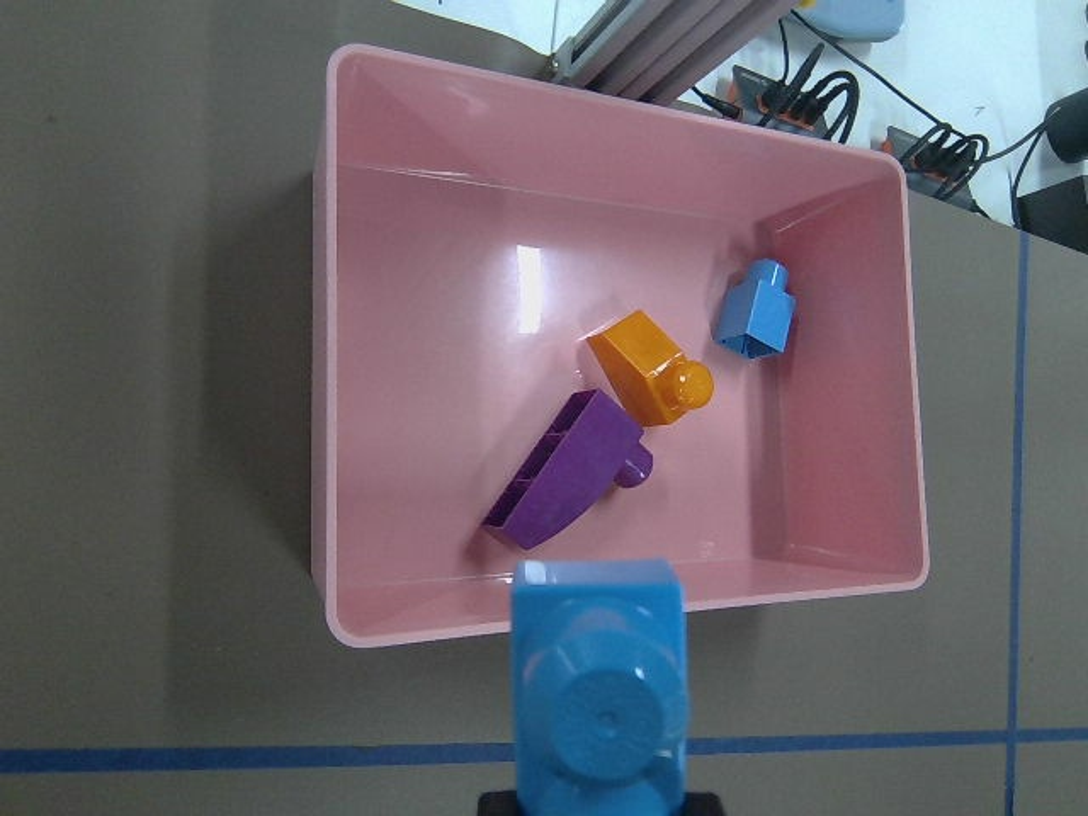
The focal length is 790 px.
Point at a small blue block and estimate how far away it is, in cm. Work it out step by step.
Position in the image: (599, 650)
Endpoints: (514, 688), (685, 688)
Size in the image = 685 − 514 = 171 px
Physical size ≈ 3.2 cm
Depth = focal length × physical size / size in the image = 790 × 3.2 / 171 = 14.8 cm
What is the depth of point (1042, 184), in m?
0.843
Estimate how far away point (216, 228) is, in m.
0.391
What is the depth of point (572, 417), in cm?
45.5
